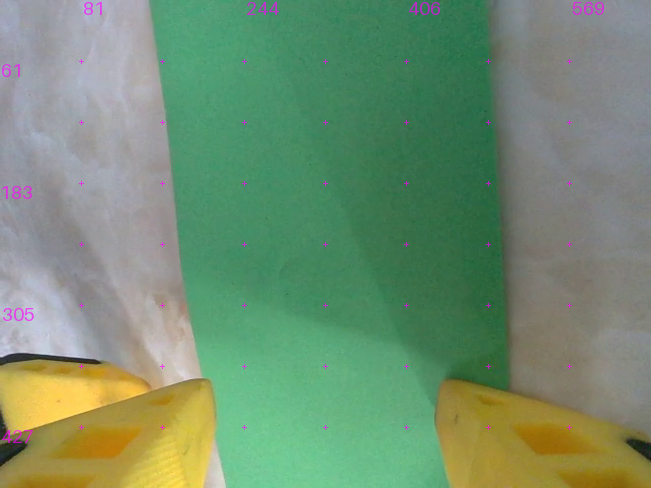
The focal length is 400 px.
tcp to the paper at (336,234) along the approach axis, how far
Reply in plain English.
I'd say 0.023 m.
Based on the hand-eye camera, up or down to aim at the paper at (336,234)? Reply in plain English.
Shift up, then it points at the paper at (336,234).
